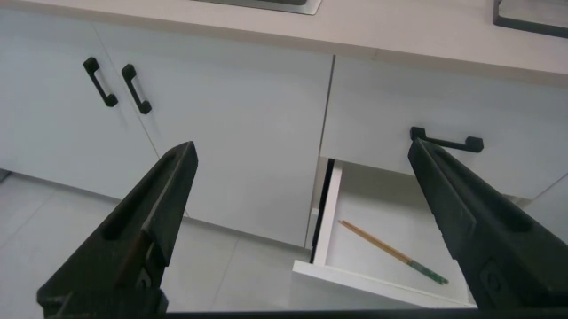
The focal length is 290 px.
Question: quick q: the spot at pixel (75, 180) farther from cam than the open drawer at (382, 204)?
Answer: yes

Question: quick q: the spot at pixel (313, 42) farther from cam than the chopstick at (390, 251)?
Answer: no

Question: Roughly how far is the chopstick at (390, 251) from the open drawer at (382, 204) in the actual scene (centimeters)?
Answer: 11.3 centimeters

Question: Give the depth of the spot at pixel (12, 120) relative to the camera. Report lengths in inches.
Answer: 27.0 inches

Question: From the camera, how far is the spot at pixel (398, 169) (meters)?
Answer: 0.479 meters

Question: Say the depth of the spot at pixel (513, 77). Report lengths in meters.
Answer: 0.311 meters

